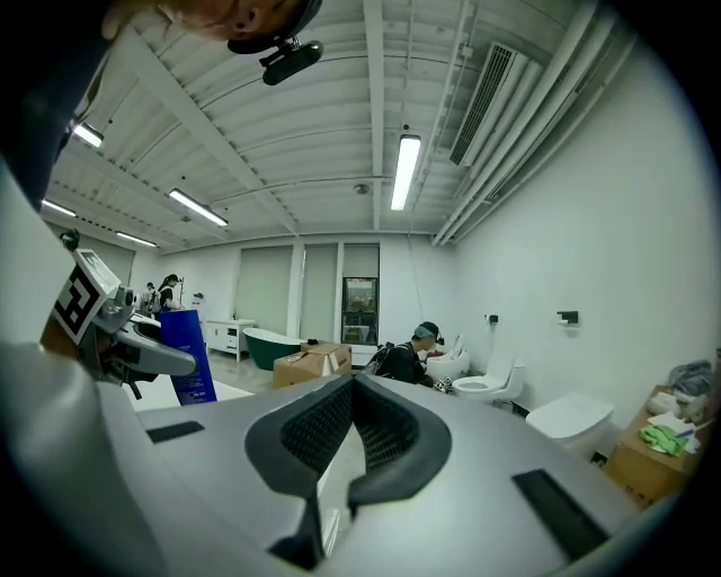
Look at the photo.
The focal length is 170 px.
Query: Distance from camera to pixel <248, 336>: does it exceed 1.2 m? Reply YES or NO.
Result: YES
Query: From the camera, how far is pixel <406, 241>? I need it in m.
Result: 3.31
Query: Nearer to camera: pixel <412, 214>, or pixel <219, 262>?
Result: pixel <412, 214>
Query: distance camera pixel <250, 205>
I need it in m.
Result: 2.51
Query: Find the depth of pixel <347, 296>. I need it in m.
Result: 3.41
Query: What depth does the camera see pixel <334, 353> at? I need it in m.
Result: 1.79
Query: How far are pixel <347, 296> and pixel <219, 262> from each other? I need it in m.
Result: 3.36
